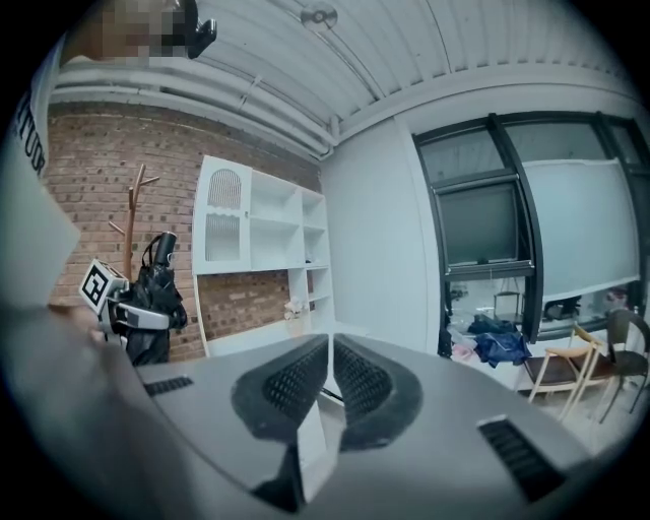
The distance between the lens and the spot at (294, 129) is 3.8 ft.
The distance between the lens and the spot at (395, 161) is 4.0 ft.
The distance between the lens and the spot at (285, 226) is 3.7 ft.
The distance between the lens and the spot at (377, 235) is 4.5 ft.
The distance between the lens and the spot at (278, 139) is 4.3 ft.
